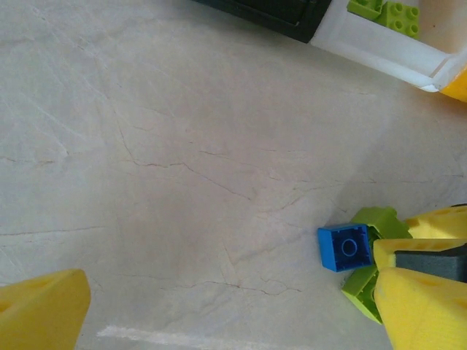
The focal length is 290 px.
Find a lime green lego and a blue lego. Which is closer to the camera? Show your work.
Lime green lego: at (399, 17), depth ≈ 24.9 cm
Blue lego: at (344, 243), depth ≈ 21.9 cm
Comparison: 21.9 < 24.9
Closer: blue lego
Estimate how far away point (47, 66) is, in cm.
20.6
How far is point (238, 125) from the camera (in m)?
0.231
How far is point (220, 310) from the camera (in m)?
0.214
